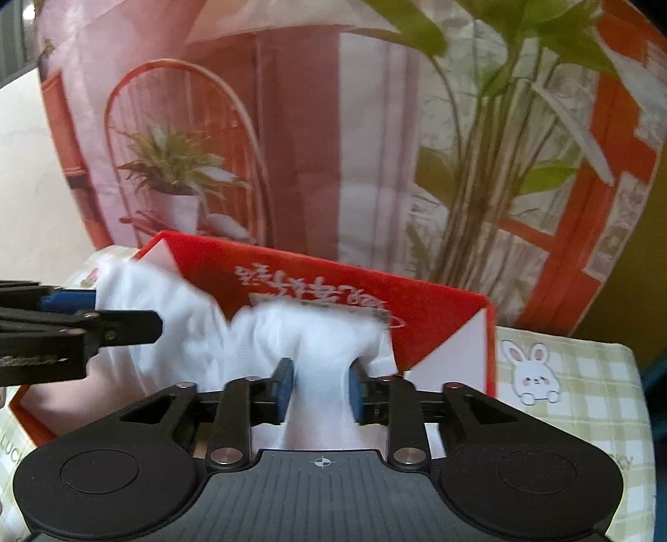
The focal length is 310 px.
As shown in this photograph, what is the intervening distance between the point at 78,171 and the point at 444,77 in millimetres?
855

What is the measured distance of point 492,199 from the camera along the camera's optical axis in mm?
311

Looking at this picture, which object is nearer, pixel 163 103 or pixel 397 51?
pixel 397 51

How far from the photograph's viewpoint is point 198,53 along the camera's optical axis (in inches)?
12.57

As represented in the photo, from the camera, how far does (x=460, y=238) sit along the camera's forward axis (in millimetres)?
362

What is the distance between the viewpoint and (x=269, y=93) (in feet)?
1.10

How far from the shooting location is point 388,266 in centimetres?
44.0

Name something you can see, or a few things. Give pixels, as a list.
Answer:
- cloth (321, 375)

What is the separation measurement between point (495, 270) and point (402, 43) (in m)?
0.30

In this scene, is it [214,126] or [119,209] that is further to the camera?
[119,209]

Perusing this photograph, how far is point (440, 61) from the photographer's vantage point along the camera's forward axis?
0.778ft

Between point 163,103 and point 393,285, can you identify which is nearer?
point 393,285

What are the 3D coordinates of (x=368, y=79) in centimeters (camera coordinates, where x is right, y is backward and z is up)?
(5.5, -28.1, 23.1)

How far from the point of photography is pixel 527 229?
1.012ft

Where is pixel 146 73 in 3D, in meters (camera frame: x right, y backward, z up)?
(-0.284, -0.363, 0.360)

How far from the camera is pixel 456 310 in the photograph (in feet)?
0.72

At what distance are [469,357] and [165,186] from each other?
56.5 centimetres

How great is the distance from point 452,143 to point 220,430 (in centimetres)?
34.4
